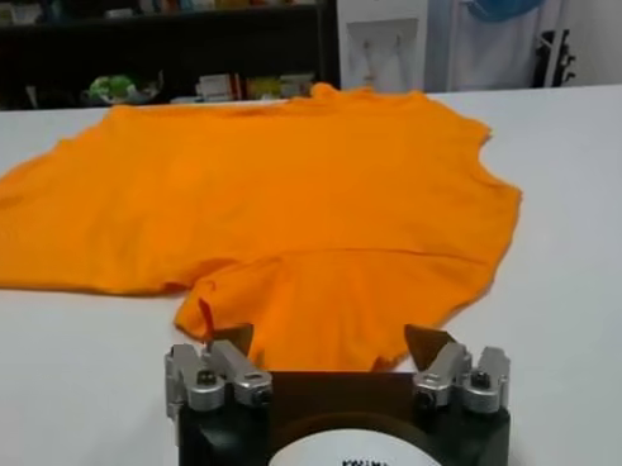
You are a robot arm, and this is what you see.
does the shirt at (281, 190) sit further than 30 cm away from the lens Yes
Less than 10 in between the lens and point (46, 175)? No
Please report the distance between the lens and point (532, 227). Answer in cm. Depth: 31.5 cm.
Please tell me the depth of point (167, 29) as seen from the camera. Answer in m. It's 1.899 m away.
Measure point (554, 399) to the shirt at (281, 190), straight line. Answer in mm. Just about 269 mm.
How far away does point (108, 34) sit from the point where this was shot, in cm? The camera is 195.7 cm from point (108, 34).
